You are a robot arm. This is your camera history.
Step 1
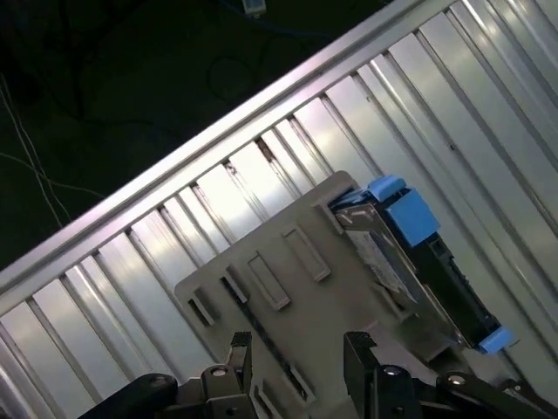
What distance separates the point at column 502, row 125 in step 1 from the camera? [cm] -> roughly 35.3 centimeters
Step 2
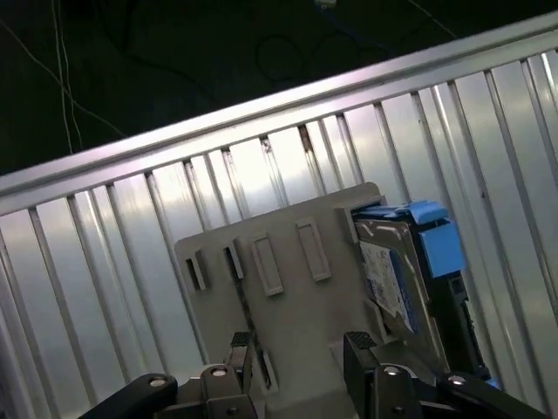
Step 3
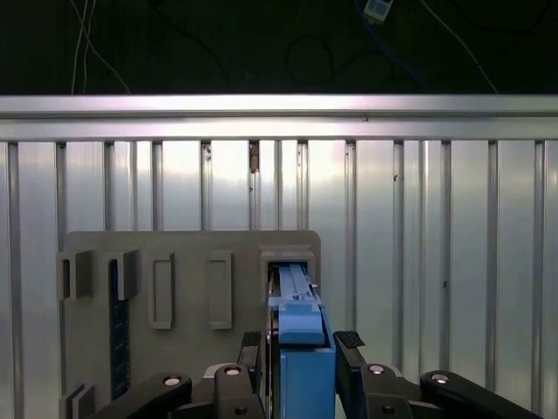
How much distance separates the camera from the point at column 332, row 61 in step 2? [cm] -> roughly 117.2 centimeters
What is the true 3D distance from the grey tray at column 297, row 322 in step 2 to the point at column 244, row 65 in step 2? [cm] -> roughly 103.5 centimeters
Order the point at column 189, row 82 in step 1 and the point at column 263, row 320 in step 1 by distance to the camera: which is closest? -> the point at column 263, row 320 in step 1
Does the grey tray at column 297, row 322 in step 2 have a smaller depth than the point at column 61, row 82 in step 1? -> yes
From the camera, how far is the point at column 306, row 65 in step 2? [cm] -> roughly 117.1 centimeters
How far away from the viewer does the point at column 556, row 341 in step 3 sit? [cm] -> roughly 29.0 centimeters
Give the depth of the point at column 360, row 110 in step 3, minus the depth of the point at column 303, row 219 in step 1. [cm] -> -5.6 centimeters
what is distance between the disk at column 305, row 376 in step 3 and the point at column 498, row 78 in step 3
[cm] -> roughly 130.6 centimeters
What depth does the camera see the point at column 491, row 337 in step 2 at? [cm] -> roughly 35.0 centimeters
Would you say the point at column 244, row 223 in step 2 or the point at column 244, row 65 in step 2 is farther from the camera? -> the point at column 244, row 65 in step 2
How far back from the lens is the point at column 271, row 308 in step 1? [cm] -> roughly 33.6 centimeters
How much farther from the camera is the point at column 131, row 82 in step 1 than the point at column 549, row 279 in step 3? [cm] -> 89.1 centimeters
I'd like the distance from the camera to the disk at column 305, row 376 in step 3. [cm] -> roughly 12.6 centimeters
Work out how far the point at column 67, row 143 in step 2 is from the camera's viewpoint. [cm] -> roughly 116.3 centimeters
